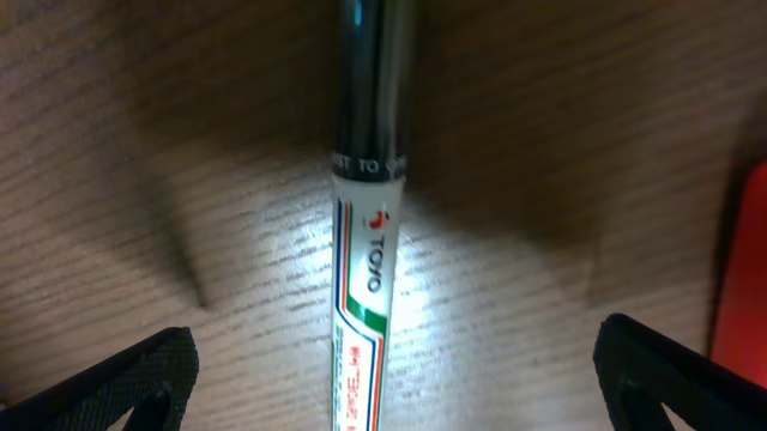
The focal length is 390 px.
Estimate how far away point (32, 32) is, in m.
0.079
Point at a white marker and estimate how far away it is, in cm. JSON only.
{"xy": [368, 157], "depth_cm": 7.5}
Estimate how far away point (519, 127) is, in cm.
8.6
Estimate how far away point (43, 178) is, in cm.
9.3
